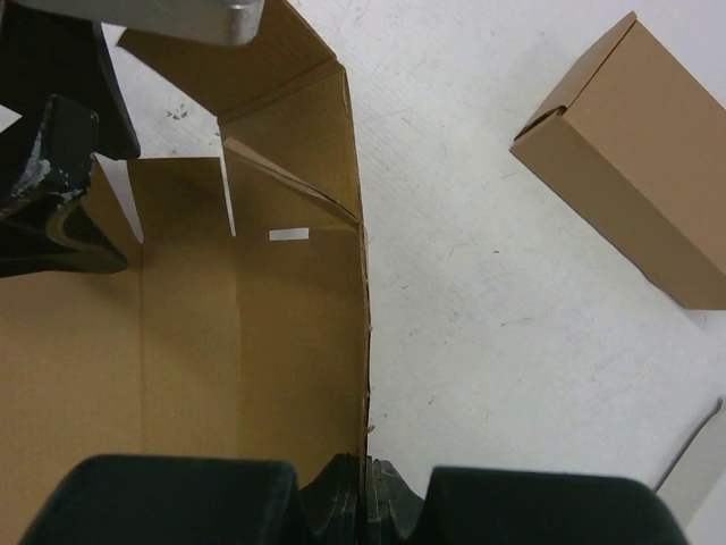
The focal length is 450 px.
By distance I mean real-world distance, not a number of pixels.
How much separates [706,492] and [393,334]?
218 millimetres

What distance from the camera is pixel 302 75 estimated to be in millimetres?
185

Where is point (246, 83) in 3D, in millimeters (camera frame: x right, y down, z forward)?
(-49, -81, 193)

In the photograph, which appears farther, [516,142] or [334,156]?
[516,142]

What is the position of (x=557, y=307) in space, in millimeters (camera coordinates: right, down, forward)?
(129, 24, 290)

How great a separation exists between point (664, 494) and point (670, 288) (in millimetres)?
133

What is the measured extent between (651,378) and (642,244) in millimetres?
94

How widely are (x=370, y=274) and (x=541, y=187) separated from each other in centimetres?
13.1

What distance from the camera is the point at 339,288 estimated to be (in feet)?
0.63

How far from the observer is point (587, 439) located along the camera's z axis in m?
0.29

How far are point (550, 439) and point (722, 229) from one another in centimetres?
16.3

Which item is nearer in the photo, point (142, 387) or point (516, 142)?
point (142, 387)

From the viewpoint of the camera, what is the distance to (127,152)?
20.2 cm

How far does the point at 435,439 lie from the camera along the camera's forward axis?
26.5 cm

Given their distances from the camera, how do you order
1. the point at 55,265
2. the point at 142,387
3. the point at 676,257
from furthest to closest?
the point at 676,257 > the point at 142,387 > the point at 55,265

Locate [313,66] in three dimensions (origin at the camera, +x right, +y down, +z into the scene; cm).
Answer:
(-1.9, -8.3, 18.1)

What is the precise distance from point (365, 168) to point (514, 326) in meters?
0.14

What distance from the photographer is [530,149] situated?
27.9cm

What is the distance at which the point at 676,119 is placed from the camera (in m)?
0.26

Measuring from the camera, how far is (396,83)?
276 millimetres

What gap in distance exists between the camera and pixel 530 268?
0.29 m

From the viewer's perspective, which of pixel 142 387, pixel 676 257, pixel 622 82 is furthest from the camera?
pixel 676 257

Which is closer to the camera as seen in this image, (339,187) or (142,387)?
(339,187)
